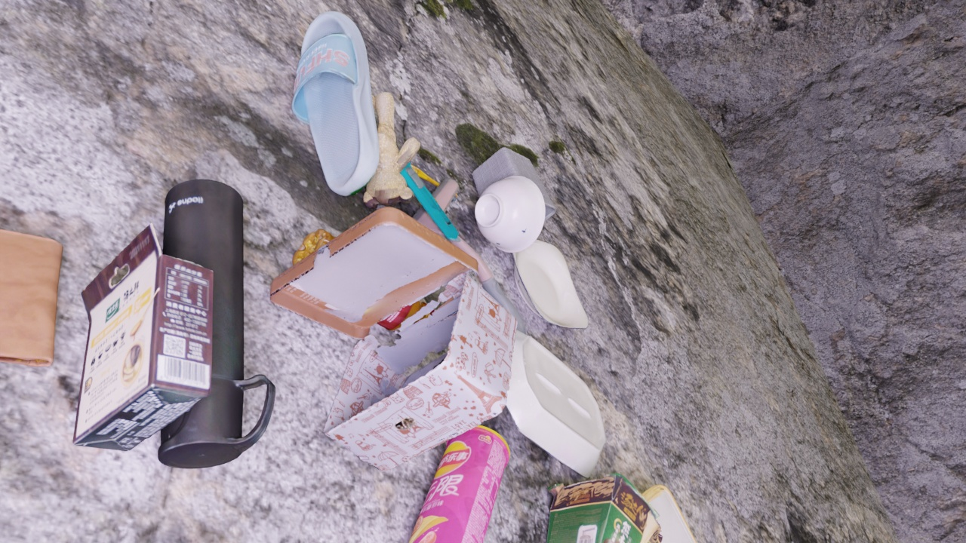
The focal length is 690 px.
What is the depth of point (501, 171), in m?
1.089
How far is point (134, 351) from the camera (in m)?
0.474
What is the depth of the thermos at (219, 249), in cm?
58.2
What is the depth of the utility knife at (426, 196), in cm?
93.2
